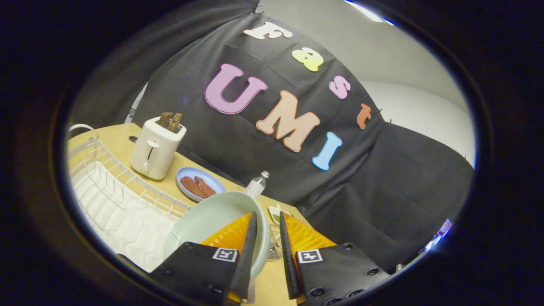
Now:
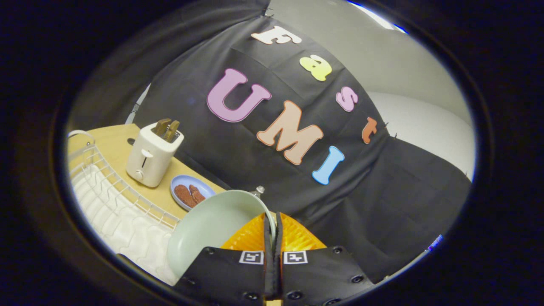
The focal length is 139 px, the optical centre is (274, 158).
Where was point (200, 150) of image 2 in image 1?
[201, 143]
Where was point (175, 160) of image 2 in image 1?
[177, 154]
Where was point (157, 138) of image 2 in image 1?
[162, 129]
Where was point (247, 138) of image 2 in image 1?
[247, 128]
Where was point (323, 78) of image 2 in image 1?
[315, 68]
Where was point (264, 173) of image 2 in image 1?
[265, 161]
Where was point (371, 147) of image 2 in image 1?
[367, 132]
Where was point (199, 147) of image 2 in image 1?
[200, 141]
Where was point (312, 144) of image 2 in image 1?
[309, 131]
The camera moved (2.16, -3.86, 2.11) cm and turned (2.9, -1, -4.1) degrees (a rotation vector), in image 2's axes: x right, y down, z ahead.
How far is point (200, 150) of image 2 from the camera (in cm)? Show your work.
In image 1: (201, 143)
Lens distortion: too large to triangulate
Depth ≈ 69.6 cm
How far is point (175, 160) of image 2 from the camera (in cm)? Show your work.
In image 1: (177, 154)
Lens distortion: too large to triangulate
Depth ≈ 56.9 cm
